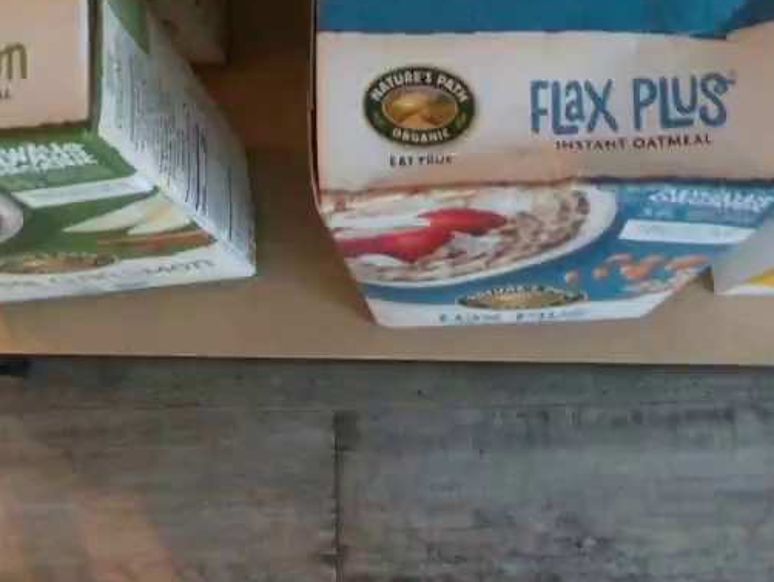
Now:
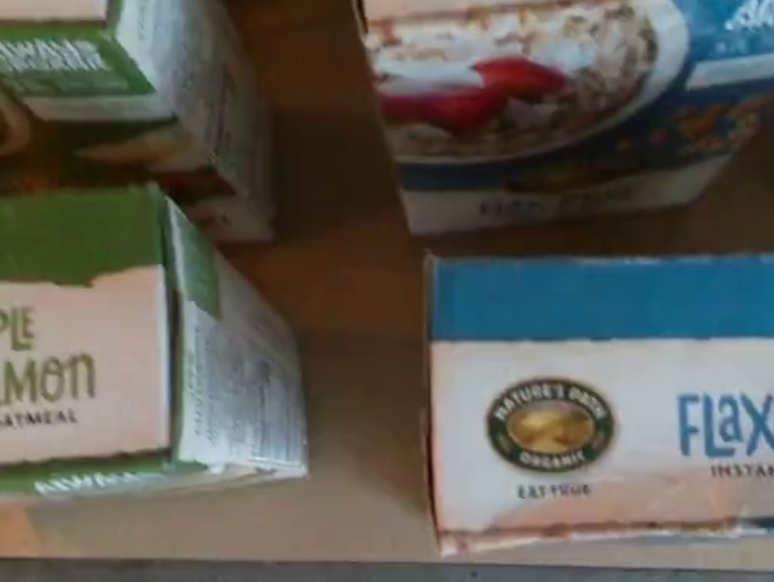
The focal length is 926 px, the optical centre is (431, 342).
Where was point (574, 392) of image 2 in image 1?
[441, 79]
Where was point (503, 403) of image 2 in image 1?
[378, 86]
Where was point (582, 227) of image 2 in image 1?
hidden
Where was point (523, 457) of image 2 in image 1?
[395, 132]
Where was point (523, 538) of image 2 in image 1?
[392, 195]
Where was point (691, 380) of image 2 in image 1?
[542, 69]
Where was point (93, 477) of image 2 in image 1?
[25, 149]
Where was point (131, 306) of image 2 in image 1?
[57, 2]
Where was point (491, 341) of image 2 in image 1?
[369, 33]
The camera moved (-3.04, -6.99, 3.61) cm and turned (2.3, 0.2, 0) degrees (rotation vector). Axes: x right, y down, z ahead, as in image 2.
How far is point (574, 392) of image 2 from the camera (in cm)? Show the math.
In image 1: (441, 79)
Lens distortion: small
With the camera's turn undone = (441, 79) rotated by (-2.3, -0.2, 0) degrees = (438, 119)
Shift in y = 119 - 392 = -273 px
Pixels from centre = 119 - 342 = -223 px
Depth = (focal length · move down - pixels from centre · move ahead) / shift = (926 · (-6.99) - (-223) · 3.61) / (-273) = (-6472.74 - (-805.03)) / (-273) = -5667.71 / (-273) = 20.8 cm
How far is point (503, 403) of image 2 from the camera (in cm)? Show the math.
In image 1: (378, 86)
Lens distortion: small
With the camera's turn undone = (378, 86) rotated by (-2.3, -0.2, 0) degrees = (375, 126)
Shift in y = 126 - 403 = -277 px
Pixels from centre = 126 - 342 = -216 px
Depth = (focal length · move down - pixels from centre · move ahead) / shift = (926 · (-6.99) - (-216) · 3.61) / (-277) = (-6472.74 - (-779.76)) / (-277) = -5692.98 / (-277) = 20.6 cm
